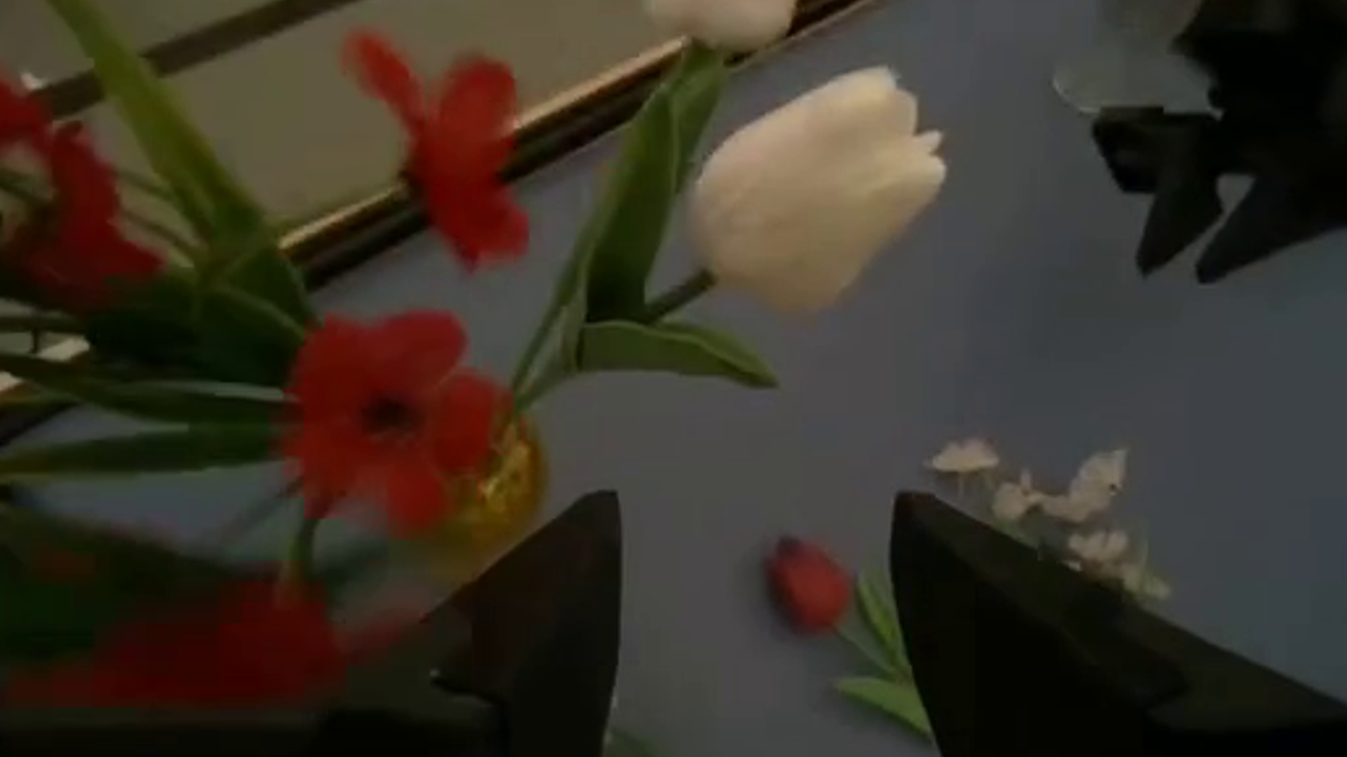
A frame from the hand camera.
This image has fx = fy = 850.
What's the depth to the red tulip seen at (805, 577), in millimetres? Tell me briefly.
=> Measured from the camera, the red tulip seen at (805, 577) is 414 millimeters away.
Ignore everything else; how wide is the red tulip seen at (805, 577), in millimetres? Tell me briefly.
=> To grasp the red tulip seen at (805, 577), the gripper must open about 45 millimeters.
